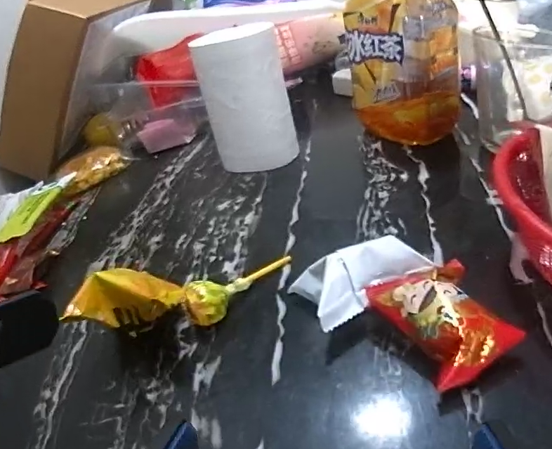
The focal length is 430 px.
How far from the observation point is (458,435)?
6.37 inches

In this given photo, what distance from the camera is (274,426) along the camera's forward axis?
0.623 feet

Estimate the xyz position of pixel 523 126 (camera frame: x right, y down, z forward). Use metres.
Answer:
(0.198, -0.089, 0.310)

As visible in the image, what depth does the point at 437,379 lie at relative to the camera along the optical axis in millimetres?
189

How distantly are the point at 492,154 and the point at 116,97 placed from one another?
0.425 metres

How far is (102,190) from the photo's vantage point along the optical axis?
18.35 inches

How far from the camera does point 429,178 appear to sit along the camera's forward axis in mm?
334

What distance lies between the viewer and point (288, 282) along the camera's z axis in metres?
0.270

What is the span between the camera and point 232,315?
25.8 centimetres

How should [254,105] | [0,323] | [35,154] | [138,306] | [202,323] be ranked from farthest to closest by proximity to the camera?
[35,154], [254,105], [202,323], [138,306], [0,323]

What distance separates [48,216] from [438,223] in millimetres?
380

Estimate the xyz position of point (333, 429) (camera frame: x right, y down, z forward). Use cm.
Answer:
(2.5, 9.3, 18.1)

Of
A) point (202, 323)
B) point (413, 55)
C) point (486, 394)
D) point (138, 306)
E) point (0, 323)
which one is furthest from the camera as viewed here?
point (413, 55)

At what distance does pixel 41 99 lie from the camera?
46.0 centimetres

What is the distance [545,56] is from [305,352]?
276 mm

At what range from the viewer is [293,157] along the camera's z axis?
1.331ft

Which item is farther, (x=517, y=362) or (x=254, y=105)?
(x=254, y=105)

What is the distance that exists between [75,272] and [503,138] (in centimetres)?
38.2

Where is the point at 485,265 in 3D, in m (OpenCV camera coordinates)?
(0.128, 0.022, 0.242)

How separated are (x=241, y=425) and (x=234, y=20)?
423mm

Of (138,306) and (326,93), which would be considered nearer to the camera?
(138,306)

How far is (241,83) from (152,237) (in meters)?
0.147

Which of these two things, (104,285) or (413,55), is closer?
(104,285)
